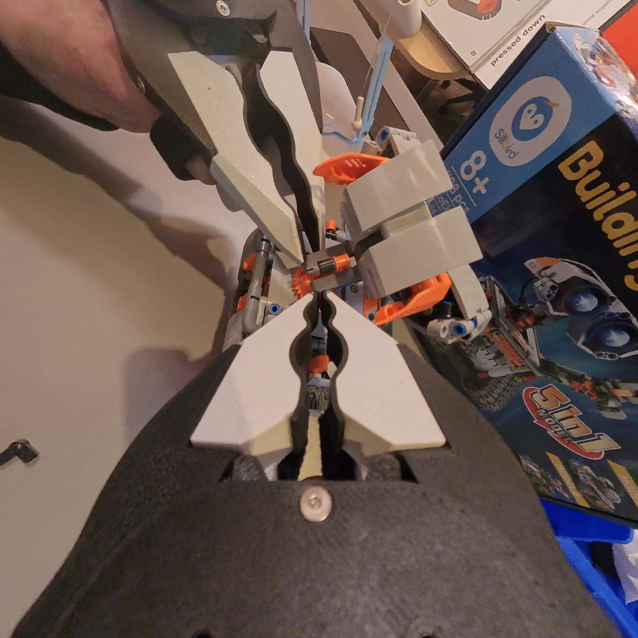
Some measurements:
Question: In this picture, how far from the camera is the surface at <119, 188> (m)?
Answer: Roughly 0.265 m

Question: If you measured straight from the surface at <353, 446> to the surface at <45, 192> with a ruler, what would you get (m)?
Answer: Roughly 0.339 m

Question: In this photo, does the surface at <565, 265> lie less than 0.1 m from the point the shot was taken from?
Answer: No

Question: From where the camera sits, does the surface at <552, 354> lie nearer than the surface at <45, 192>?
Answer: Yes

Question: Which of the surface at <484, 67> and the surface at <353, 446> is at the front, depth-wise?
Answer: The surface at <353, 446>

